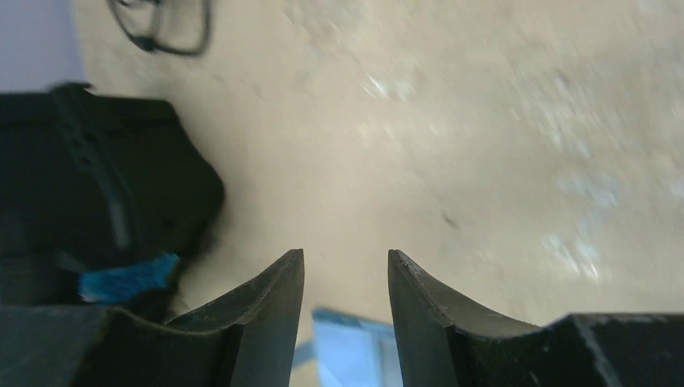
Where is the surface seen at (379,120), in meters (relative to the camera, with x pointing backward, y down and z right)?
(-0.274, -0.061, 0.024)

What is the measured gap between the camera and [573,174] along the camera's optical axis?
7.97 inches

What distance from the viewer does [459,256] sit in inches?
10.09

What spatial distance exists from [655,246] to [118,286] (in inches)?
17.70

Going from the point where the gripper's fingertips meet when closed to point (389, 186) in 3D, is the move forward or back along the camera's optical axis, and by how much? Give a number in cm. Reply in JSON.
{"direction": "forward", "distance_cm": 13.2}

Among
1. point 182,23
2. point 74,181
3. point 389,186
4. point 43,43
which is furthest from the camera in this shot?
point 43,43

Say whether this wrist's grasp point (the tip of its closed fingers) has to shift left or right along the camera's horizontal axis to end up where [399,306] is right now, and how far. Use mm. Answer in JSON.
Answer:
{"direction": "right", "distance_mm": 18}

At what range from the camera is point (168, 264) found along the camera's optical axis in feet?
1.273

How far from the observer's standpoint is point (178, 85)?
1.440 ft

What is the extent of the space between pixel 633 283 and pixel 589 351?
219mm

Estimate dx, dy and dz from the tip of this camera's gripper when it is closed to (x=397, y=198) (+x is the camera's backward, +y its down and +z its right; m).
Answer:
(-0.131, -0.026, 0.041)

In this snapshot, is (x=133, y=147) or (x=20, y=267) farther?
(x=133, y=147)

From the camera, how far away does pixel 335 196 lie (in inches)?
12.47

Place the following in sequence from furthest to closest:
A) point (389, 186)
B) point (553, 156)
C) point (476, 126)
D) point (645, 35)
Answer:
point (389, 186)
point (476, 126)
point (553, 156)
point (645, 35)

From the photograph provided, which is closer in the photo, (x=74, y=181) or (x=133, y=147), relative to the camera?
(x=74, y=181)

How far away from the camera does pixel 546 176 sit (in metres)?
0.211

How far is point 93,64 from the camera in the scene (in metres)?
0.584

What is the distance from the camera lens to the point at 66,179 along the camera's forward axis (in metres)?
0.313

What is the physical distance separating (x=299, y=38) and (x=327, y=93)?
56mm

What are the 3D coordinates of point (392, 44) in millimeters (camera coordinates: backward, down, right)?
(-254, -112, 32)

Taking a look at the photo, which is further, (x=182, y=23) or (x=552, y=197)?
(x=182, y=23)

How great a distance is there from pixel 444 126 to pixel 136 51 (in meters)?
0.465

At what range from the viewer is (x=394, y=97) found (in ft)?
0.860

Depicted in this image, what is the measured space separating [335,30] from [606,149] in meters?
0.208

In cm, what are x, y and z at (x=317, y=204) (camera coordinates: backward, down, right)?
(-33.3, 0.6, -3.0)

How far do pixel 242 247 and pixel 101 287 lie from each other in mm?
146

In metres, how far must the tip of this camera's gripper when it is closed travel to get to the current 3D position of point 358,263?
0.173
